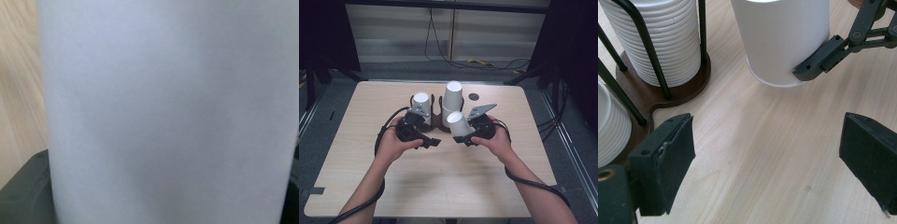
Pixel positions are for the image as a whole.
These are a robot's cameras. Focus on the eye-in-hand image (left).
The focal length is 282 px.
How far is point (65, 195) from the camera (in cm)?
6.6
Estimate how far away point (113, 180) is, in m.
0.057
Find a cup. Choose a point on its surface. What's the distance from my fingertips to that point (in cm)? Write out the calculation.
Where the fingertips would meet: at (155, 163), depth ≈ 11.2 cm
Cup: at (170, 141), depth ≈ 5.2 cm
Ahead = object depth - fingertip depth = 5.2 - 11.2 = -6.0 cm
Right of the fingertips ≈ -0.2 cm
Down from the fingertips ≈ -0.8 cm
Straight-line distance = √(ahead² + right² + down²) = √((-6.0)² + (-0.2)² + (-0.8)²) = 6.1 cm
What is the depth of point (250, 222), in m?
0.063
